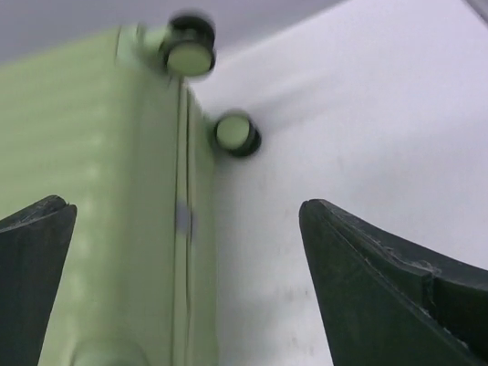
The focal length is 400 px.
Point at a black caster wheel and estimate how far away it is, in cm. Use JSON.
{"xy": [237, 135], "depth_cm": 51.3}
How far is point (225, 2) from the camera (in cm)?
60.4
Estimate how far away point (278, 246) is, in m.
0.478
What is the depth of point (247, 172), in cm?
53.9
